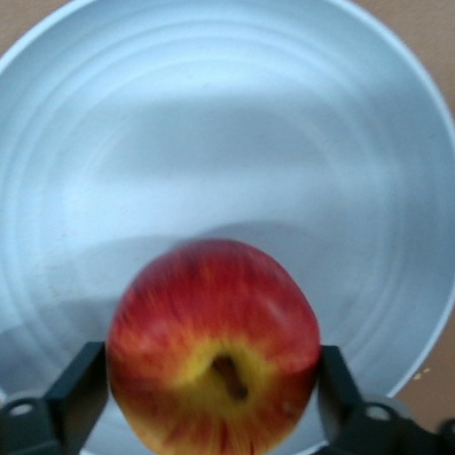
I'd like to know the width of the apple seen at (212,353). 0.064 metres
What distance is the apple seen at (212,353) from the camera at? 0.128 metres
